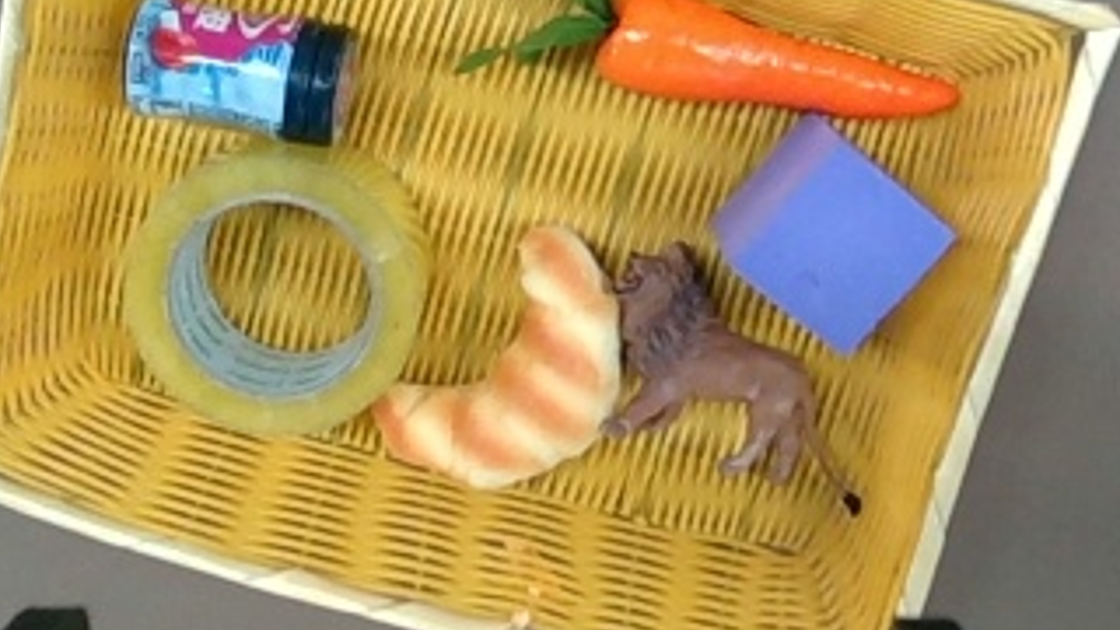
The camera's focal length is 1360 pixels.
Q: When carrying the yellow basket at pixel [659, 568] past obstacles, does the arm need less clearance than with the tape?
A: No.
Q: Gust hitting the tape on its outward-facing side: would it move right or left in the photo?
A: Right.
Q: With the tape in the right hand and the yellow basket at pixel [659, 568] in the left, each pinched across its width, which hand has the larger gap between its fingers, right arm or left arm?
A: Left arm.
